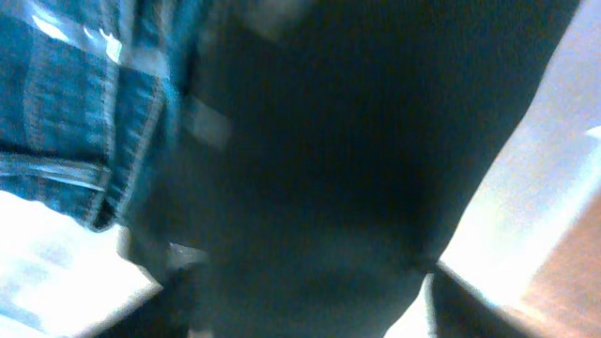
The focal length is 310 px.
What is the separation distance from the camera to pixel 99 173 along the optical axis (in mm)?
175

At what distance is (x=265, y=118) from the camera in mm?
178

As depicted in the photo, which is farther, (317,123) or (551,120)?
(551,120)

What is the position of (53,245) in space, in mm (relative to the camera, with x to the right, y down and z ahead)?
(-246, 78, 303)

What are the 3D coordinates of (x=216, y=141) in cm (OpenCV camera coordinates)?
(-4.9, -1.6, 18.5)

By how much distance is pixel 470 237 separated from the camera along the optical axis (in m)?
0.237

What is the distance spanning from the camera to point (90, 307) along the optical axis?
0.319m

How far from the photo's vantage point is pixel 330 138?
17.7 cm

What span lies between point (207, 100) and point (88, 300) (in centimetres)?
28.2

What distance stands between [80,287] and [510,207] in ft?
1.332

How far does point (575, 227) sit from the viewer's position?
224 mm

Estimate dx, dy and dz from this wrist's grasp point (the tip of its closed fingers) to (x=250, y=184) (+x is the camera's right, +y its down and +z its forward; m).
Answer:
(-0.029, -0.025, 0.093)

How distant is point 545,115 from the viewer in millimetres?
200

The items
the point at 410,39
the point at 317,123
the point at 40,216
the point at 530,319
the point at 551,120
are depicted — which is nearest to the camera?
the point at 410,39

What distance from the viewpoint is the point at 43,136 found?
0.166 metres

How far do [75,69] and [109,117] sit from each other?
0.028 m

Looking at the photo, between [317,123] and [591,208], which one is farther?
[591,208]

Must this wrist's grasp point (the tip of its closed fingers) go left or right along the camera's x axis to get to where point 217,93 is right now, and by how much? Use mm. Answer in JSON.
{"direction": "left", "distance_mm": 46}

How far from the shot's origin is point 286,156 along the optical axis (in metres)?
0.182

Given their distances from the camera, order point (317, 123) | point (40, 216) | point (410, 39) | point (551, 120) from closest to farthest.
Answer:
point (410, 39)
point (317, 123)
point (551, 120)
point (40, 216)

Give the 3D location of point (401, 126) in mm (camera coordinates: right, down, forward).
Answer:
(58, -23, 172)

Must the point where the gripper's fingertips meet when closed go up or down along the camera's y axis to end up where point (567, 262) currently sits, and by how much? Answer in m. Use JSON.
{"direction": "down", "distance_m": 0.038}

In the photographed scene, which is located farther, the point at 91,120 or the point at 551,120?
the point at 551,120

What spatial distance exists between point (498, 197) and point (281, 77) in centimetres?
18.2

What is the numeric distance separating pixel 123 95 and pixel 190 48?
45 mm

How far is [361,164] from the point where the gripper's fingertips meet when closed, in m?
0.099

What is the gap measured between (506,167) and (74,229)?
379 millimetres
